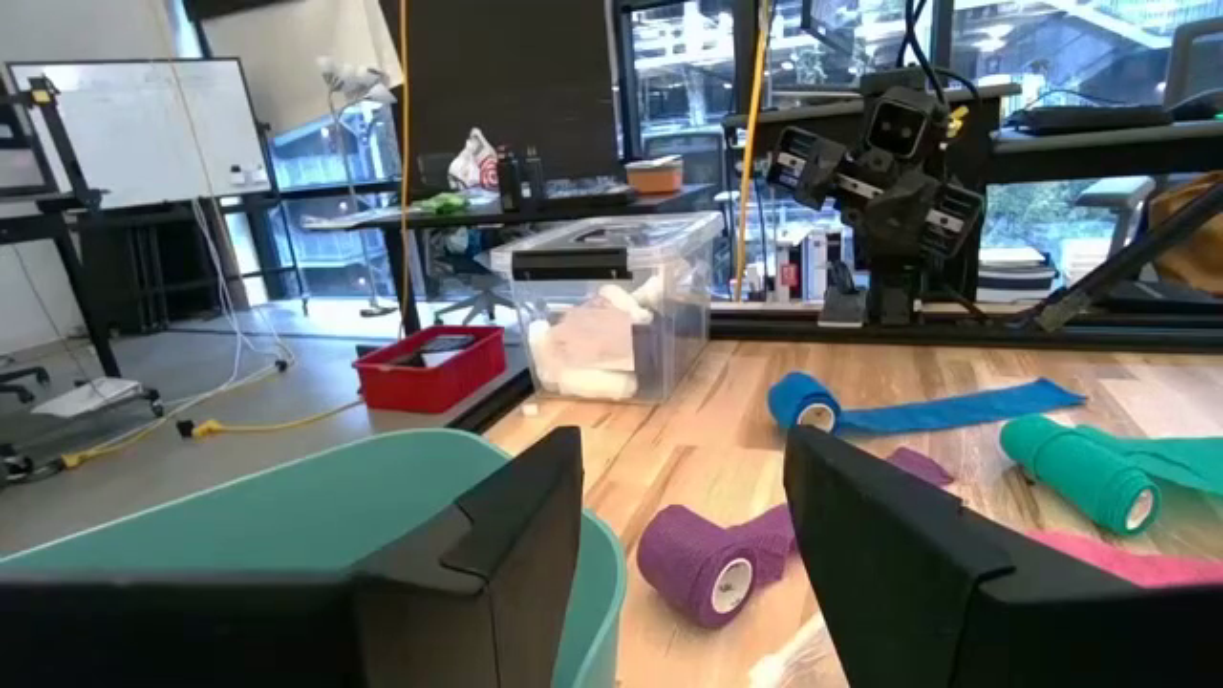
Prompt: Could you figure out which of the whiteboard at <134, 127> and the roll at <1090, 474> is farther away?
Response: The whiteboard

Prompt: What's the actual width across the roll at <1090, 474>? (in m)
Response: 0.040 meters

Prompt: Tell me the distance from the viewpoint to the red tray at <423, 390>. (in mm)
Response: 2810 millimeters

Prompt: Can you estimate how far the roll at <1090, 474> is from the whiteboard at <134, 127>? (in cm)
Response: 549.4 centimeters

